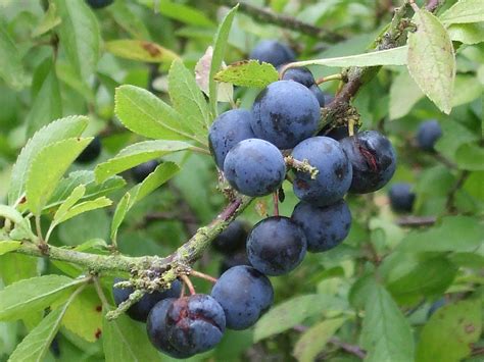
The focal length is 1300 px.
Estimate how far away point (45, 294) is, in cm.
25.8
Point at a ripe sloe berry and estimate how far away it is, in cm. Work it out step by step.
Location: (285, 113)
Opposite edges: (253, 130), (316, 98)
Size in pixels = sqrt((316 - 253)**2 + (130 - 98)**2) = 71 px
True size ~ 1.3 cm
Depth = focal length * true size / size in pixels = 1300 * 1.3 / 71 = 23.8 cm
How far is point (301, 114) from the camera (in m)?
0.244
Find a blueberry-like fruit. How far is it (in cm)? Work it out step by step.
Location: (326, 168)
Opposite edges: (321, 137), (324, 205)
Size in pixels = sqrt((324 - 321)**2 + (205 - 137)**2) = 68 px
True size ~ 1.3 cm
Depth = focal length * true size / size in pixels = 1300 * 1.3 / 68 = 24.9 cm
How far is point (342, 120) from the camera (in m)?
0.255
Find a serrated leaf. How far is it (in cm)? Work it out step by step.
Location: (219, 55)
Opposite edges: (211, 112), (233, 7)
Size in pixels = sqrt((233 - 211)**2 + (112 - 7)**2) = 107 px
True size ~ 2.1 cm
Depth = focal length * true size / size in pixels = 1300 * 2.1 / 107 = 25.5 cm
